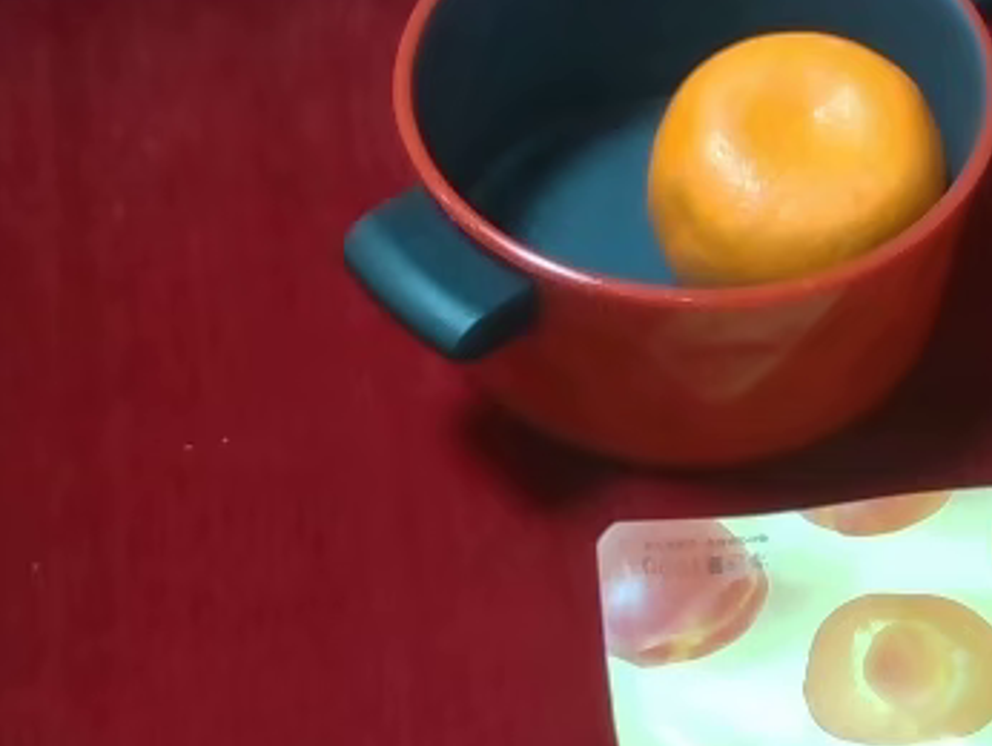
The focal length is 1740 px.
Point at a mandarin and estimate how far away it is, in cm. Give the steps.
Location: (792, 156)
Edges: (648, 195), (929, 115)
Span in the image = √((929 − 648)² + (195 − 115)²) = 292 px
Actual span ≈ 7.0 cm
Distance from the camera = focal length × actual span / span in the image = 1740 × 7.0 / 292 = 41.7 cm
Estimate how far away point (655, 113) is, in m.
0.51
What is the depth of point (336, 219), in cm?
49.4
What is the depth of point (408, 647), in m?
0.42
